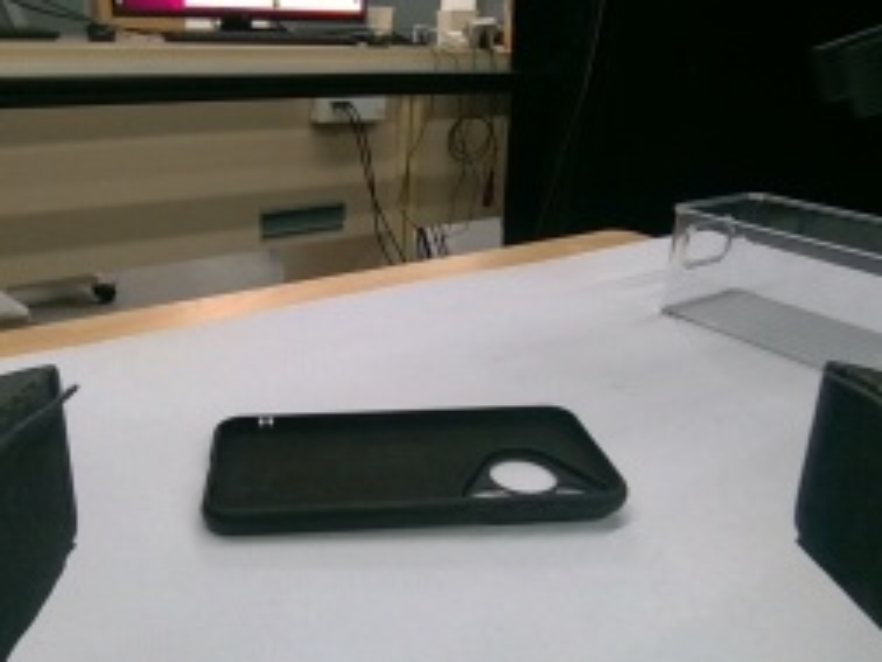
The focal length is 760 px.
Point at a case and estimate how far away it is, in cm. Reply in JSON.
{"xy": [404, 467], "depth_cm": 32.5}
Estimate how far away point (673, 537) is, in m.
0.290
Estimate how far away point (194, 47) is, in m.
1.462
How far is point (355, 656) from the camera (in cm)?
23.1
